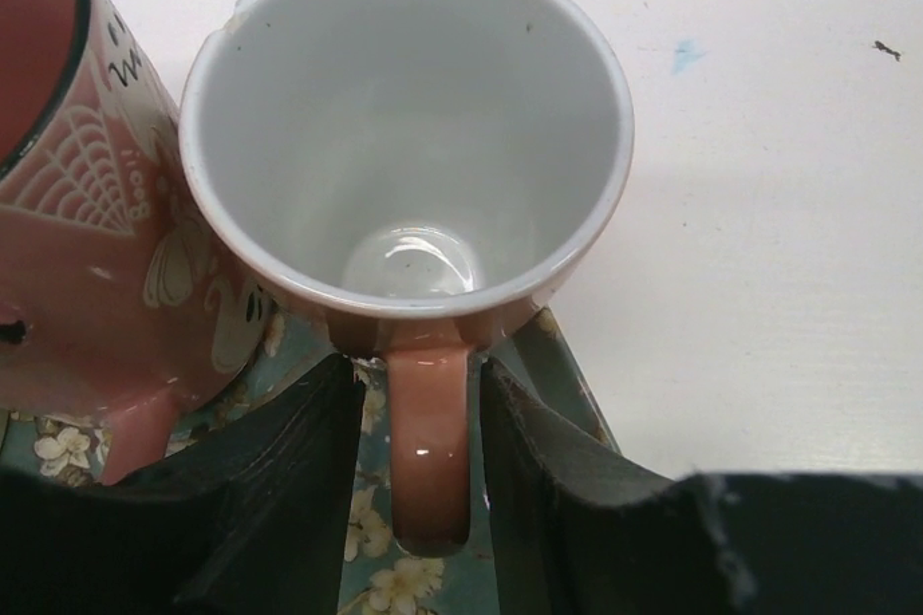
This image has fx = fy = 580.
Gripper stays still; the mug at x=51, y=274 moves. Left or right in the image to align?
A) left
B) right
B
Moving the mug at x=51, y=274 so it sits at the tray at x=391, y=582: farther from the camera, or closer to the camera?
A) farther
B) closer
A
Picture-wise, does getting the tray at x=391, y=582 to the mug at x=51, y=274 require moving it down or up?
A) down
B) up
B
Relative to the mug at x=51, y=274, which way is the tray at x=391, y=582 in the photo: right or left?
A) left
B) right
B
